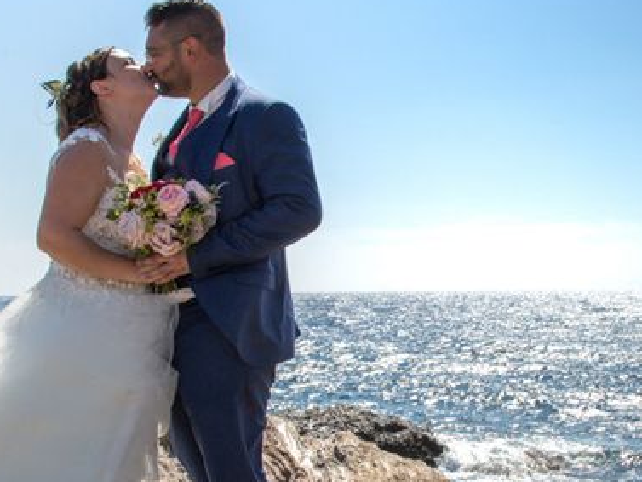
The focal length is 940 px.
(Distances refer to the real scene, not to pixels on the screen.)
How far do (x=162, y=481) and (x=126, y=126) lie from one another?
8.52ft

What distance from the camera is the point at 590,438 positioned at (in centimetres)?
2606

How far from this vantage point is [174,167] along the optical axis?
425 centimetres

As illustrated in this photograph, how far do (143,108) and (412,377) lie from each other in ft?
138

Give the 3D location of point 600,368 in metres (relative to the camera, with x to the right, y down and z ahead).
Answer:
(14.81, 6.78, 48.38)

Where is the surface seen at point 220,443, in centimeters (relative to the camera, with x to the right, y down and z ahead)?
(-41, 85, 392)

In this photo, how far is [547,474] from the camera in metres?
21.4

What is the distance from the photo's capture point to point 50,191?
4.05m

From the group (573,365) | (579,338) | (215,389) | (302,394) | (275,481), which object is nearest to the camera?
(215,389)

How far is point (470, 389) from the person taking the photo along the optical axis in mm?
39700

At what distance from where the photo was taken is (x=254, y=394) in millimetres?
3995

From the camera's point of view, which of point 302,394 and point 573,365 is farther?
point 573,365

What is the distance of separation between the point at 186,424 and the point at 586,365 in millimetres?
49145

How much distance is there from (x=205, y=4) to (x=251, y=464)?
1991mm

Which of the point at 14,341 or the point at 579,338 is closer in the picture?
the point at 14,341

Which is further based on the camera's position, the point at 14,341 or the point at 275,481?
the point at 275,481

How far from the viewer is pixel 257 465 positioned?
403 centimetres

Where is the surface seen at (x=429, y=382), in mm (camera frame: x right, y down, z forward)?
(5053, 6537, 42697)

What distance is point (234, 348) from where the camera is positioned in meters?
3.92

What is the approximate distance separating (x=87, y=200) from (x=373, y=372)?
147 feet

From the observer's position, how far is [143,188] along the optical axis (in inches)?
151

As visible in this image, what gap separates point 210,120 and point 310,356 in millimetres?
55553

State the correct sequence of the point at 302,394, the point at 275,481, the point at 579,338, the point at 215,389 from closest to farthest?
the point at 215,389, the point at 275,481, the point at 302,394, the point at 579,338
